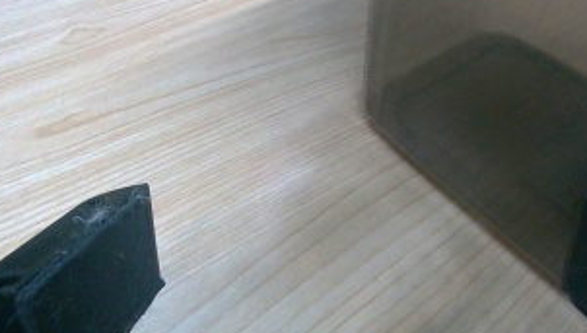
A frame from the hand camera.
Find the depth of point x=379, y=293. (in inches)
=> 5.5 inches
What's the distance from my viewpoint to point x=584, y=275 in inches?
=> 3.1 inches
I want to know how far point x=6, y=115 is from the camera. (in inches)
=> 7.4 inches
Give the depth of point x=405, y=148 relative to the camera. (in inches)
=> 7.2 inches
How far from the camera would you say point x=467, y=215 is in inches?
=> 6.4 inches
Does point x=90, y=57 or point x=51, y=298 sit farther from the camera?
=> point x=90, y=57
